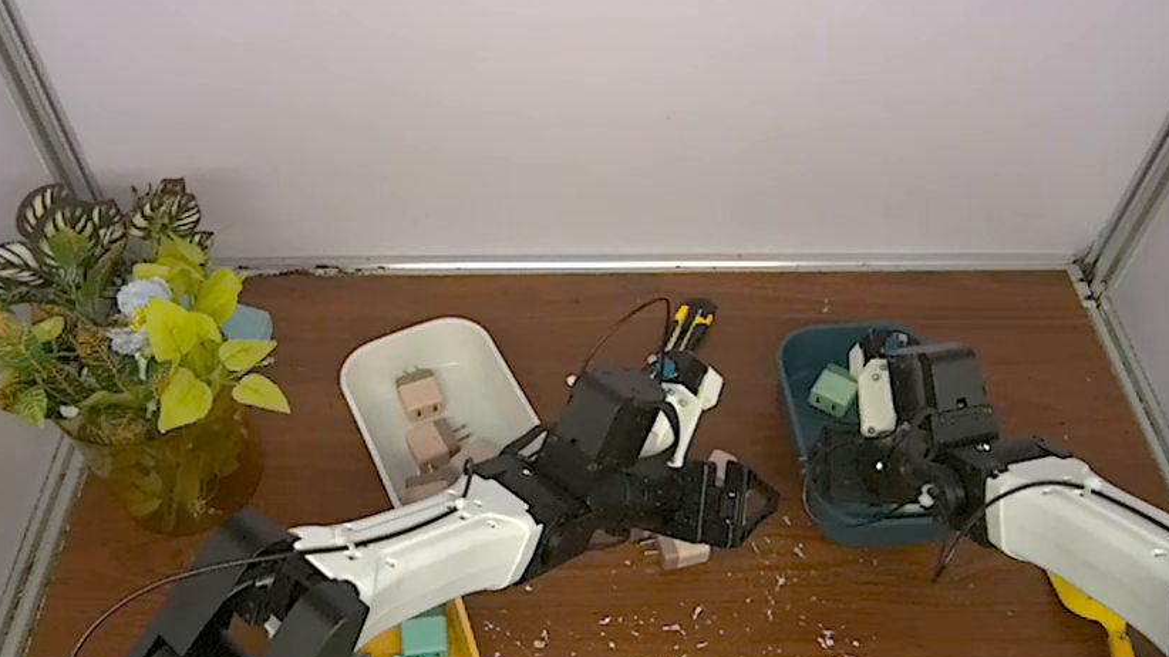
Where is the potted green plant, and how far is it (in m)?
(120, 327), 0.848 m
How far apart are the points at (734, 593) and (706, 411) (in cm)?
22.4
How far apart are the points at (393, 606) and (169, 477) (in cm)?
52.9
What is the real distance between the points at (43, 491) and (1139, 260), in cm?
126.0
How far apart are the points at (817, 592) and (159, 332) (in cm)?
62.7
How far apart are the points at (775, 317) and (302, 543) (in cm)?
76.6
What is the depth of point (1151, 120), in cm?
109.7
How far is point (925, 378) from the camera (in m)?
0.75
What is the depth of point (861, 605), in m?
0.95
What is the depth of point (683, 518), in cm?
80.2
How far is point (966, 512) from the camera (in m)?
0.69
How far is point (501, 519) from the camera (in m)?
0.65
